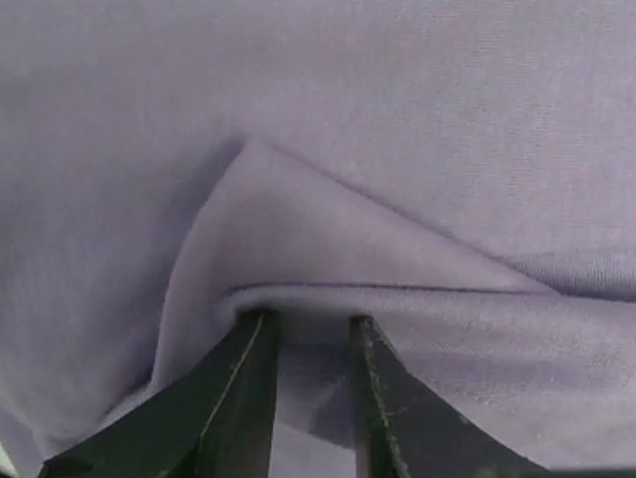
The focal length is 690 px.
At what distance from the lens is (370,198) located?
5.71 inches

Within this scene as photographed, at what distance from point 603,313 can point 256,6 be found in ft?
0.330

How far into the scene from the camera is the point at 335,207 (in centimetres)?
13.9

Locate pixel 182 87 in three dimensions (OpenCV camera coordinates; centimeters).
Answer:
(-2.6, -2.9, 13.1)

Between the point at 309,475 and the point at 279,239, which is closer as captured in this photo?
the point at 279,239

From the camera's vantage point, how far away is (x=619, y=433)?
170mm

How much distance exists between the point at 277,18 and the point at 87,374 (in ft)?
0.267

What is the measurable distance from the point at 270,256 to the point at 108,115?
4.1 centimetres

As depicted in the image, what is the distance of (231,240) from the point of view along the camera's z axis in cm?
13.6

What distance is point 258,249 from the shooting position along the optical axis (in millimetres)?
139

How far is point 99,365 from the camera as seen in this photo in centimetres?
14.4

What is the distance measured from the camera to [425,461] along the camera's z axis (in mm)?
73

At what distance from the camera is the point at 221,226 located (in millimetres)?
135

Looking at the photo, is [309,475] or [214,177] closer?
[214,177]

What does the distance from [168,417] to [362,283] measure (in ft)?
0.211

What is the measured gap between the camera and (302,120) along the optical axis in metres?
0.138

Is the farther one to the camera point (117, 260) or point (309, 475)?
point (309, 475)

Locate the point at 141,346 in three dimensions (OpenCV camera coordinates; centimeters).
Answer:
(-3.6, 2.2, 14.4)

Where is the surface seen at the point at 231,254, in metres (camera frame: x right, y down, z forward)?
(-0.017, 0.003, 0.138)

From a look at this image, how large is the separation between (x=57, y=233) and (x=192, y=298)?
0.029m

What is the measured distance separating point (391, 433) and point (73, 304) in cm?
8.1
